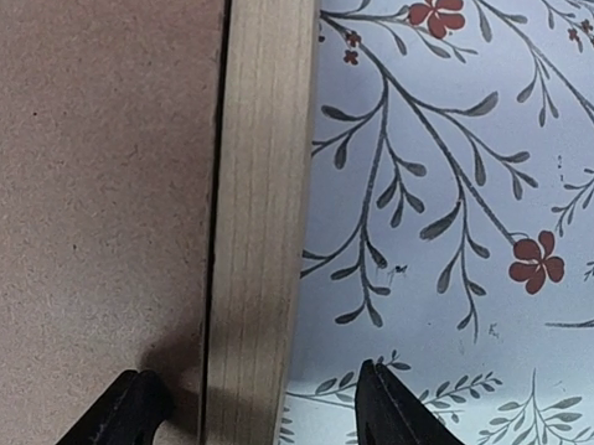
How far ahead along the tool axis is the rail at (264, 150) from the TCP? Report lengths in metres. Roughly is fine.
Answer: That'd be 0.02 m.
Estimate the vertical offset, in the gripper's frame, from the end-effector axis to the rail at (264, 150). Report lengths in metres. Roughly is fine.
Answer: Move 0.05 m up.
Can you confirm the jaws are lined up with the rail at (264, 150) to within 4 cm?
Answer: no
